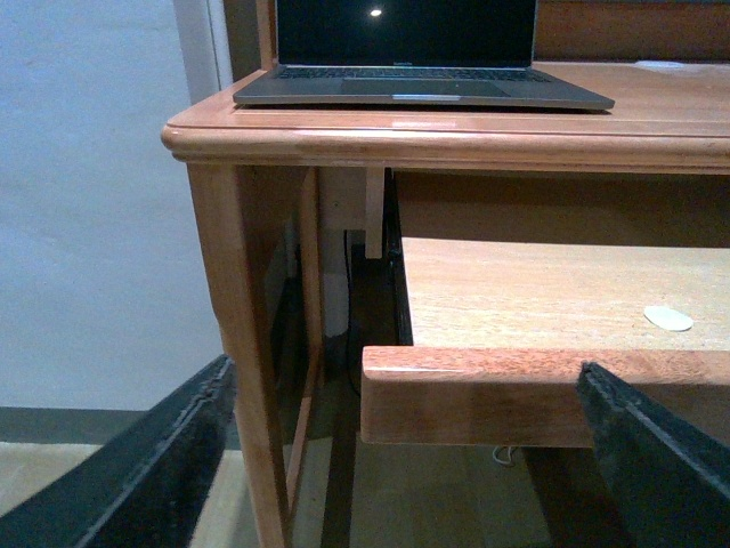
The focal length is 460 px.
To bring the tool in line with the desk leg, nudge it left.
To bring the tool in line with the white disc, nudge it right.
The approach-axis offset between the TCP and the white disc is 134 millimeters.
